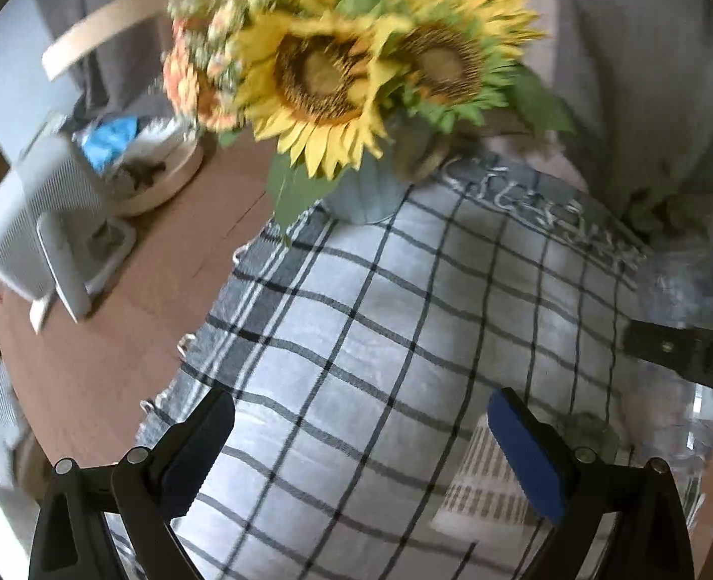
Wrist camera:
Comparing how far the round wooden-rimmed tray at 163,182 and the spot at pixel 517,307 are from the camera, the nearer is the spot at pixel 517,307.
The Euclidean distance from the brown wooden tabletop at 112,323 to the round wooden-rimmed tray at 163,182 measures 195 mm.
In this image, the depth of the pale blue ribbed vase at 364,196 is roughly 288 mm.
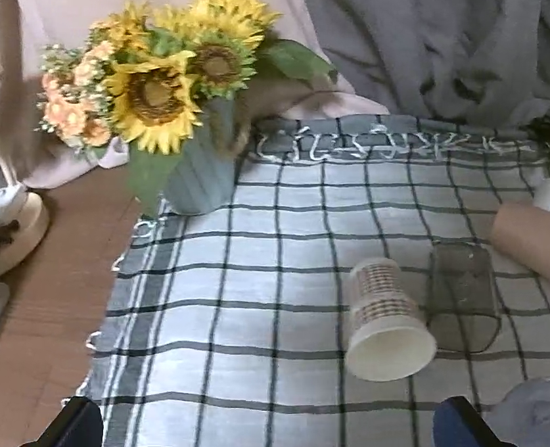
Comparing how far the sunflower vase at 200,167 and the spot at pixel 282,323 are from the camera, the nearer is the spot at pixel 282,323.
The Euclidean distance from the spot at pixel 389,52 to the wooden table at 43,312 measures 565 mm.
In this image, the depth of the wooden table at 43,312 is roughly 429 mm.
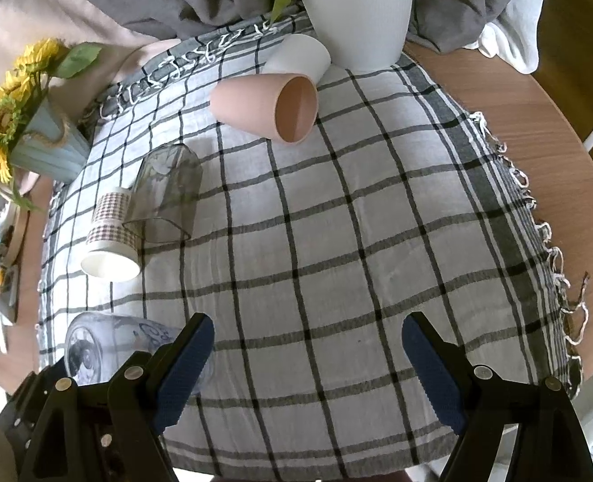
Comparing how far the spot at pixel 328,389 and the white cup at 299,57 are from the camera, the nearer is the spot at pixel 328,389.
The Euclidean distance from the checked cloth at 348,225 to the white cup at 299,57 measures 199 mm.
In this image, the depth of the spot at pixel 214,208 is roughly 280 mm.
